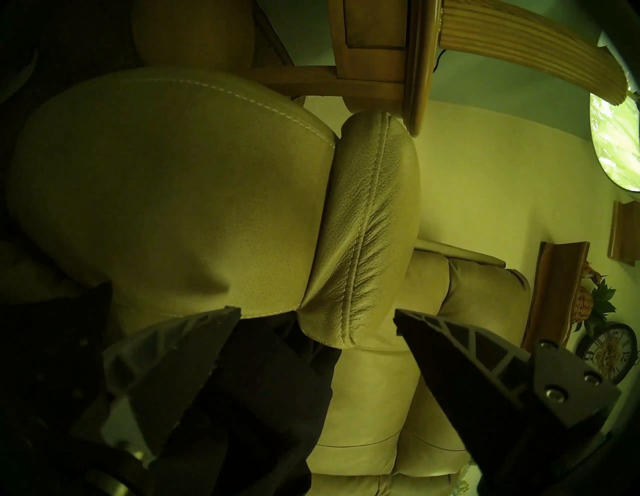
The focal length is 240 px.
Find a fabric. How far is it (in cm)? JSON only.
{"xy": [372, 212], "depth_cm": 16.2}
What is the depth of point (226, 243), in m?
0.127
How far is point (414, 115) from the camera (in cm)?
34.3
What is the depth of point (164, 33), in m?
0.389
